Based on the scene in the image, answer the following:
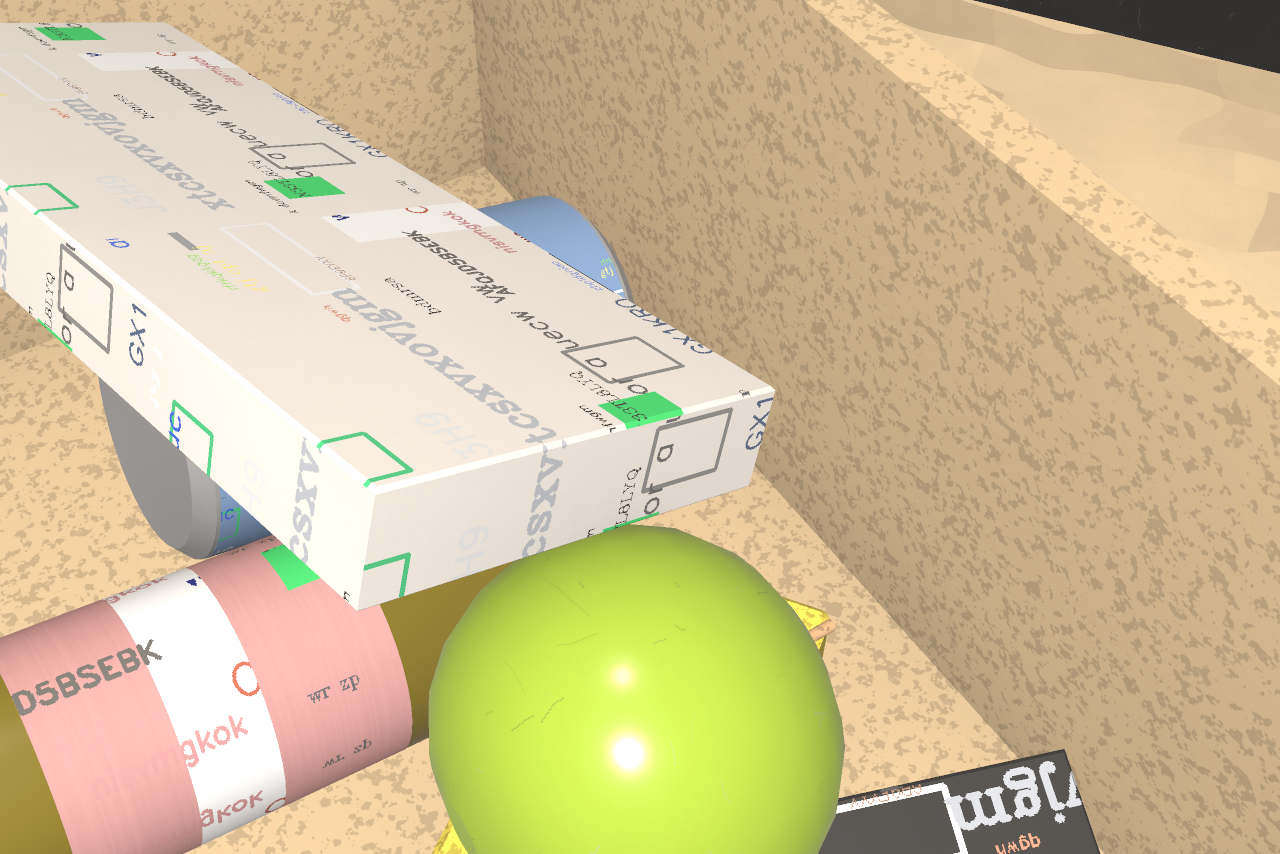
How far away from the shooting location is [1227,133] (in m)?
0.590

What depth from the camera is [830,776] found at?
262 mm

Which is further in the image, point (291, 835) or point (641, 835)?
point (291, 835)

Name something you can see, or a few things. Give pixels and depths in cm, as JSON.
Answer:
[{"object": "box", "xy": [339, 322], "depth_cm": 27.5}]

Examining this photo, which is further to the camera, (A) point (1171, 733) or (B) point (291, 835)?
(B) point (291, 835)

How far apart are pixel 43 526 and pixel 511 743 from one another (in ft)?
0.860

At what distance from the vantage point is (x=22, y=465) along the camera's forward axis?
0.472 meters

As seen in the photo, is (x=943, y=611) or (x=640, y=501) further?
(x=943, y=611)

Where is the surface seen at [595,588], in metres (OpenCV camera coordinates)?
(-0.007, 0.027, 0.256)

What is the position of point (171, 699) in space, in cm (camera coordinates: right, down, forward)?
(-9.5, 5.5, 31.2)

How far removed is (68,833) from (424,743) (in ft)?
0.405

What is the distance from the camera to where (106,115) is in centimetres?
34.5

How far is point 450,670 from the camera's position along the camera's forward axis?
0.265 meters

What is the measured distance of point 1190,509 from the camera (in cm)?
30.9

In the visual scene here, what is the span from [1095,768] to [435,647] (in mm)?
168

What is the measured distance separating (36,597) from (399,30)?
21.2 centimetres

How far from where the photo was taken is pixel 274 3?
0.470m

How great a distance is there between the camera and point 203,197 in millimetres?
314
